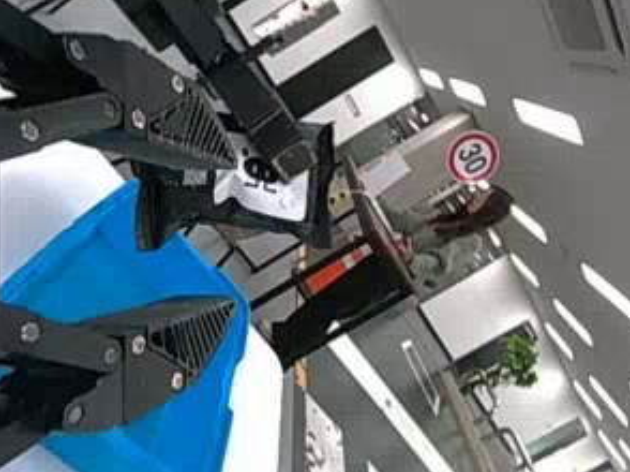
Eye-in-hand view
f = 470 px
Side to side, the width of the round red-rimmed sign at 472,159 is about 416 millimetres.
